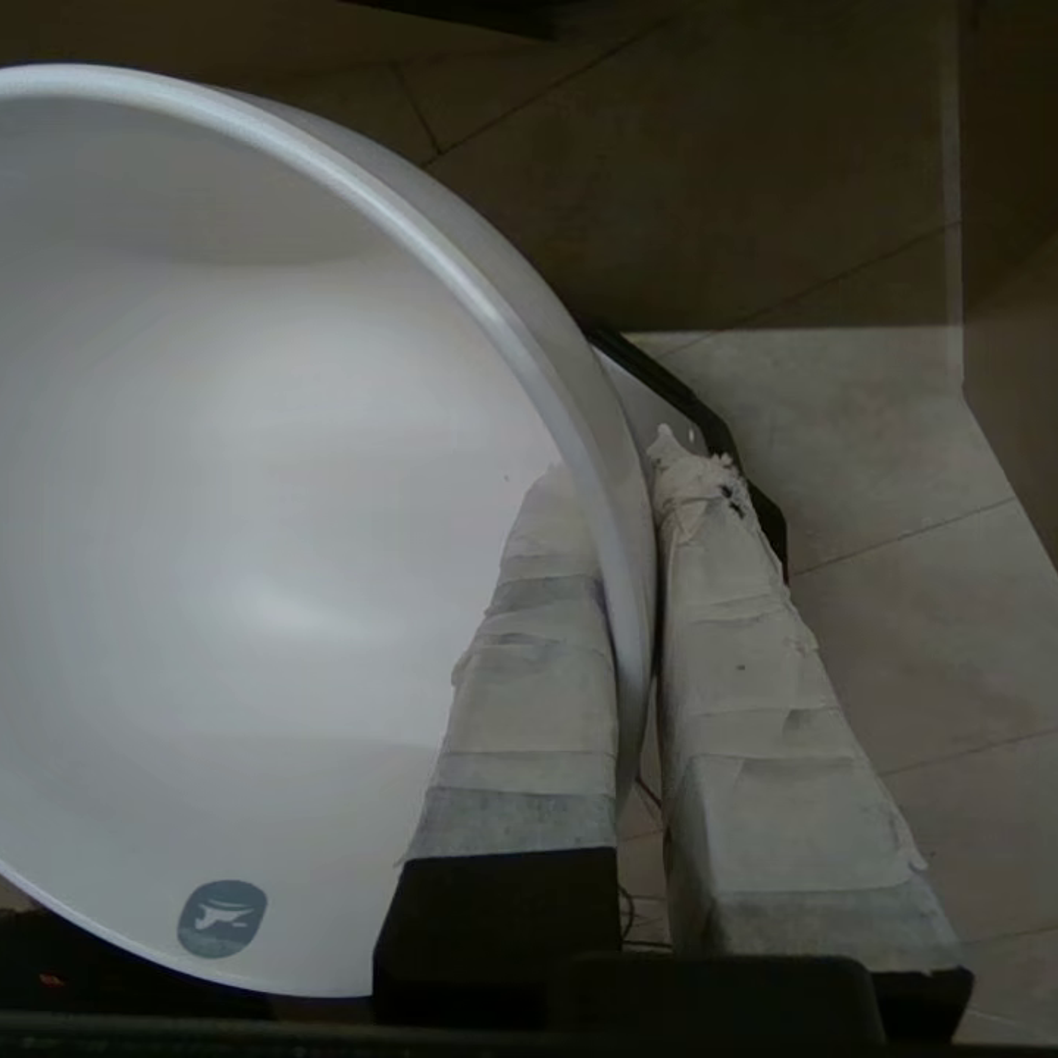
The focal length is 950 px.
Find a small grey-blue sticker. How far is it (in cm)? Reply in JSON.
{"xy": [222, 916], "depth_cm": 15.7}
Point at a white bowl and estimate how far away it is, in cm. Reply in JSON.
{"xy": [169, 384], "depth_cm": 16.2}
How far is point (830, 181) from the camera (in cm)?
105.3
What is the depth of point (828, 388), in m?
1.146
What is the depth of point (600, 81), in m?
1.070
